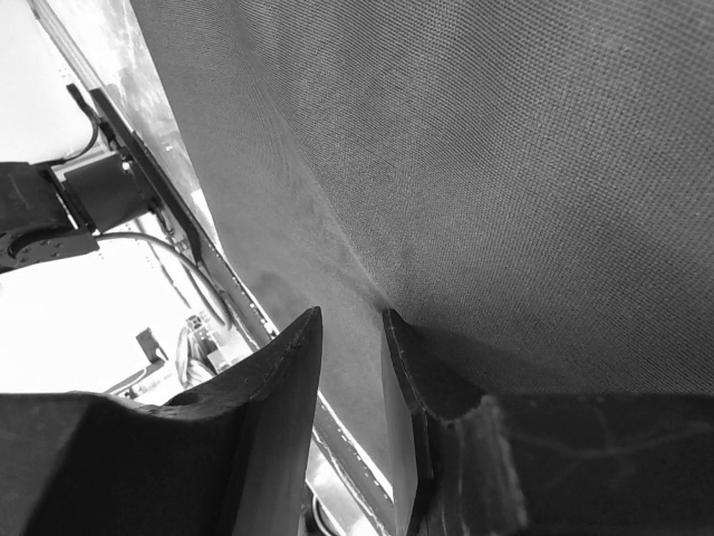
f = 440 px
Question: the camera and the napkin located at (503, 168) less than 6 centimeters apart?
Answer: Nope.

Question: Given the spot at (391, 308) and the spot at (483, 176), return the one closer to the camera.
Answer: spot at (483, 176)

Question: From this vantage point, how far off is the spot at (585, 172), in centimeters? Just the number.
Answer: 6.8

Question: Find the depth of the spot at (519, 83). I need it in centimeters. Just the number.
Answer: 6.9

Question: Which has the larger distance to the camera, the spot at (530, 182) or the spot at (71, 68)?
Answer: spot at (71, 68)

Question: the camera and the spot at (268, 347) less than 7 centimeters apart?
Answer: Nope.

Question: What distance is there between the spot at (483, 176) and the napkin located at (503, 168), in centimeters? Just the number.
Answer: 0.5

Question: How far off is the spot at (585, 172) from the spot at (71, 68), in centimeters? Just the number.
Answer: 60.4

